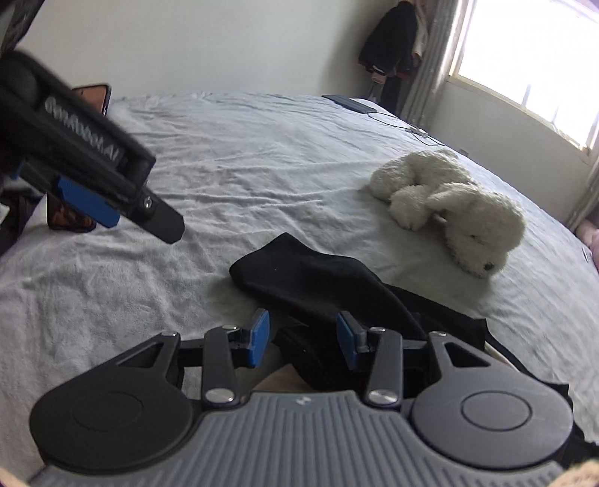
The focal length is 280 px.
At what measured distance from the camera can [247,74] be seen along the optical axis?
152.2 cm

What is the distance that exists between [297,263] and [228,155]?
30.8 cm

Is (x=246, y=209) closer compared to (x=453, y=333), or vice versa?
(x=453, y=333)

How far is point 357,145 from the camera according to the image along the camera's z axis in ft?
2.268

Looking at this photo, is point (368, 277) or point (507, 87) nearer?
point (368, 277)

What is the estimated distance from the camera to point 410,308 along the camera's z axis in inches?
10.06

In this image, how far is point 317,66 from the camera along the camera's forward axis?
5.904ft

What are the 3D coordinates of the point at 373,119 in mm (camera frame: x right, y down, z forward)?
(331, -595, 1158)

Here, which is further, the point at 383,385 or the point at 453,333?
the point at 453,333

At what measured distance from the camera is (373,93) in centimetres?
217.0

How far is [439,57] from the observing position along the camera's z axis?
166.4cm

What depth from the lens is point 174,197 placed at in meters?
0.318

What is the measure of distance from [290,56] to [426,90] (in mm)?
1151

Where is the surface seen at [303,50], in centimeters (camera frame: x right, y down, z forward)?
(1.8, -142.0, 163.6)

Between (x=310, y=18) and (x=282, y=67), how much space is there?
443 millimetres

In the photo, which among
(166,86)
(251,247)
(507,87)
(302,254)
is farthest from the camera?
(507,87)

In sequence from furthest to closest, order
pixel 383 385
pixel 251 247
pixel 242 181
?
pixel 242 181
pixel 251 247
pixel 383 385

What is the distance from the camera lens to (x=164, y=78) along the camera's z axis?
1208 millimetres

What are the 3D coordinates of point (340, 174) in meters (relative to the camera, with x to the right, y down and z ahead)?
(0.069, -0.131, 0.481)

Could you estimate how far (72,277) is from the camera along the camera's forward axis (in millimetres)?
186

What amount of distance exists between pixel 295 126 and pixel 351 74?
1.845 meters

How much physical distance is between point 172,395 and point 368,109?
1472mm

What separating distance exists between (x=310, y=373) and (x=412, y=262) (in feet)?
0.747
